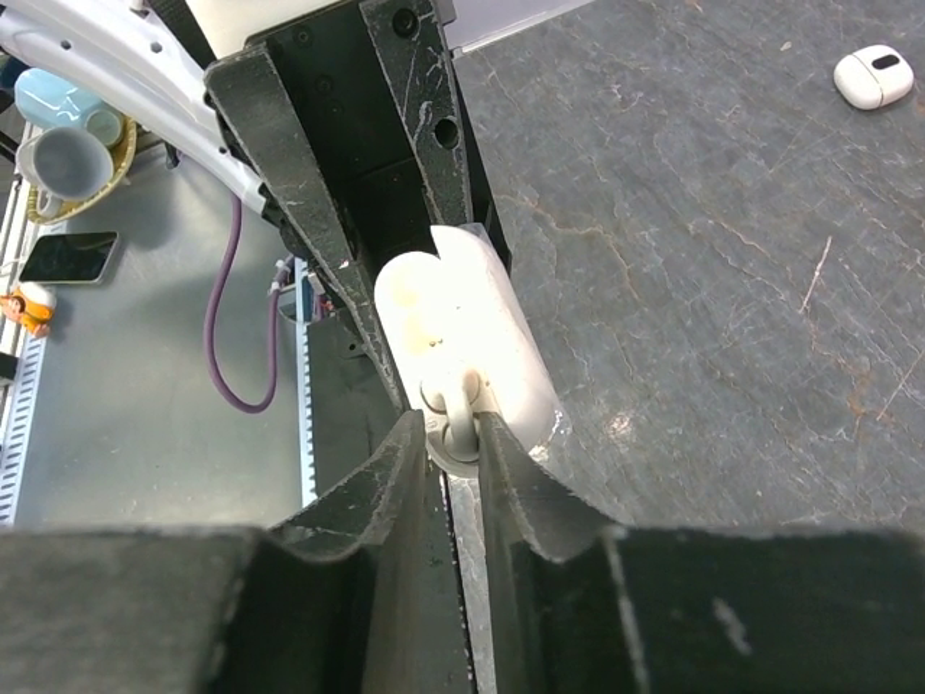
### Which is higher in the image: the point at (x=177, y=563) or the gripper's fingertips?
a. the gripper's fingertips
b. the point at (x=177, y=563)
a

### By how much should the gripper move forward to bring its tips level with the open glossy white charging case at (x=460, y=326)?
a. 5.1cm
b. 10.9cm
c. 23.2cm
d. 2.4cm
d

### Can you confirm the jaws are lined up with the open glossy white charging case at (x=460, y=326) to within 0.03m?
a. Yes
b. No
a

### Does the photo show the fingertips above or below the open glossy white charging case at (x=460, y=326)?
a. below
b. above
a

